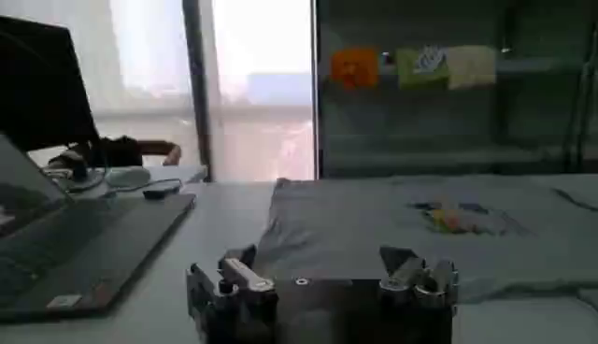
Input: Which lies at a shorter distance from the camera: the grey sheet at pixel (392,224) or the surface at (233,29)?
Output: It's the grey sheet at pixel (392,224).
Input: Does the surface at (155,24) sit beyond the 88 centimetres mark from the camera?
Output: yep
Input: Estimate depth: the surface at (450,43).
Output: Maybe 152.4 centimetres.
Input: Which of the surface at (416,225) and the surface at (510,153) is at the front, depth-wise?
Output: Going with the surface at (416,225).
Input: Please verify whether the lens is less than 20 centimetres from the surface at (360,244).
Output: nope
